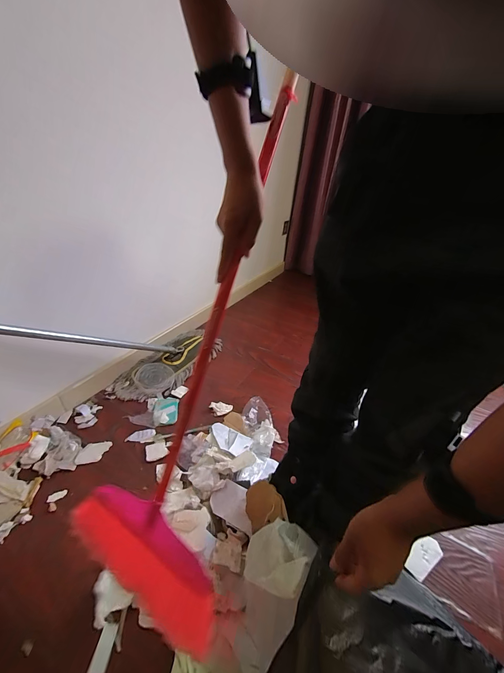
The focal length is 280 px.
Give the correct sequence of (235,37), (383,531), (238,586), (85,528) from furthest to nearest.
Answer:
(238,586) → (85,528) → (235,37) → (383,531)

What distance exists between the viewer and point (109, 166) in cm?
87.4

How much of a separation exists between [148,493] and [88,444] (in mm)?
242

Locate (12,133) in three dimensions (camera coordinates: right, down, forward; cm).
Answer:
(-54.6, -46.1, 63.4)

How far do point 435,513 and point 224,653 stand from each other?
1.586 feet

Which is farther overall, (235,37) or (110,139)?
(110,139)

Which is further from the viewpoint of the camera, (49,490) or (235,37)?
(49,490)

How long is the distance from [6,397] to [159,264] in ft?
2.078

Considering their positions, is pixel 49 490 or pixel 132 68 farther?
pixel 132 68

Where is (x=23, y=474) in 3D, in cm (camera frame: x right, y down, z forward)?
(-57.5, 34.8, 68.3)

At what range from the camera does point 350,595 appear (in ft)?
1.186

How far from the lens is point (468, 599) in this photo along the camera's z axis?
1.853ft

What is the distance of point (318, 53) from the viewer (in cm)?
32.8

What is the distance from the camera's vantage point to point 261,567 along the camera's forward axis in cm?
38.3

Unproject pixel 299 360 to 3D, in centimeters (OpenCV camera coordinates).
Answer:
(20.4, 10.5, 117.1)

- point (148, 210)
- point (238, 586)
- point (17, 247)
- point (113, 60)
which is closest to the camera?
point (238, 586)

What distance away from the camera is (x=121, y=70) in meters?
0.799

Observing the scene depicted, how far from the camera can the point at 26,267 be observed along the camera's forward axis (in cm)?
68.7

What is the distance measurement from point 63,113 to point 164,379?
2.625 feet

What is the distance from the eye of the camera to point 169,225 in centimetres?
107.9

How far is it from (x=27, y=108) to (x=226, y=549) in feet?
3.577

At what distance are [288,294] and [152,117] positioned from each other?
1427 mm

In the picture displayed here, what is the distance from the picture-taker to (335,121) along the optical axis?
1534 millimetres
